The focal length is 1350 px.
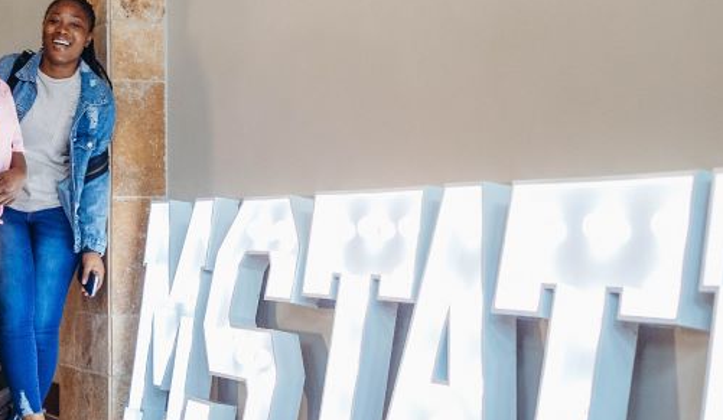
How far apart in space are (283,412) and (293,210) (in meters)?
0.52

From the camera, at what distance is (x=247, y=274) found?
3.74m

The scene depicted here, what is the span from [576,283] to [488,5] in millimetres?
758

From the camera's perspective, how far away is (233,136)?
4129mm

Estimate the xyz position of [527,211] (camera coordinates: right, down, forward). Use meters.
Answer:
(0.32, 0.00, 2.63)

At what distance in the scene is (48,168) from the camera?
429 cm

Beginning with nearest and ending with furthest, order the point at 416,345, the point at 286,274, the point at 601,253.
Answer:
the point at 601,253
the point at 416,345
the point at 286,274

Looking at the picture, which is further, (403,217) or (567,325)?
(403,217)

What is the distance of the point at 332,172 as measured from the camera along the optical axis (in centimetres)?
360

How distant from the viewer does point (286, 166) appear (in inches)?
151

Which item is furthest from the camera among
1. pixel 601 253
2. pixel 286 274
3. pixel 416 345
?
pixel 286 274

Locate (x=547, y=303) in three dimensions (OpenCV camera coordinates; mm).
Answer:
(353, 178, 2584)

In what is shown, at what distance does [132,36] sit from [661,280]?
262 cm

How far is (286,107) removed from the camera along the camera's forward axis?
12.6ft

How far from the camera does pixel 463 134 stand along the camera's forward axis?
3045mm

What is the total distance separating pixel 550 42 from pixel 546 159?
9.4 inches

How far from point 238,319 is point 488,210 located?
3.75ft

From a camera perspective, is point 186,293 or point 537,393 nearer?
point 537,393

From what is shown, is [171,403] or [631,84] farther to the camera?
[171,403]

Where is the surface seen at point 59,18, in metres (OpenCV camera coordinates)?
(-0.97, -0.62, 4.31)

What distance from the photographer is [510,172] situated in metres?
2.89

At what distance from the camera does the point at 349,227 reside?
323cm

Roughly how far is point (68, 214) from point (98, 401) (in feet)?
2.22
